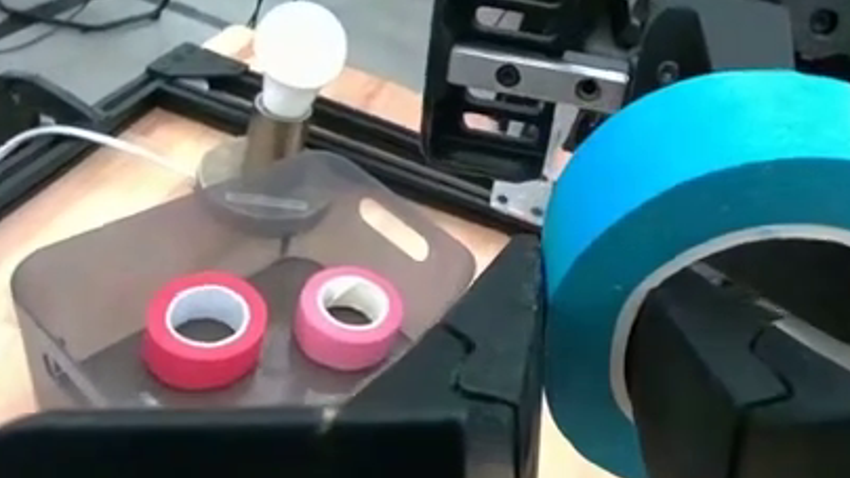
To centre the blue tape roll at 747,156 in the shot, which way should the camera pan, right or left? right
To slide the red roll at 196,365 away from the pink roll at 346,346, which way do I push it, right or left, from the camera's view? left
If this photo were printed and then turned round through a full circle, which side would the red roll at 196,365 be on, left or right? left
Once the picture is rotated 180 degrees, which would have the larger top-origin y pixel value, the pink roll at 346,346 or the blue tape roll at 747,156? the blue tape roll
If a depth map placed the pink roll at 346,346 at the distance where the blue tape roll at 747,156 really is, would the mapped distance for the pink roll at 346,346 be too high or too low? too low
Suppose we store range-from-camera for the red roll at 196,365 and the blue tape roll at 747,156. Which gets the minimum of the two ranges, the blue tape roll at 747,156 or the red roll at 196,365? the blue tape roll
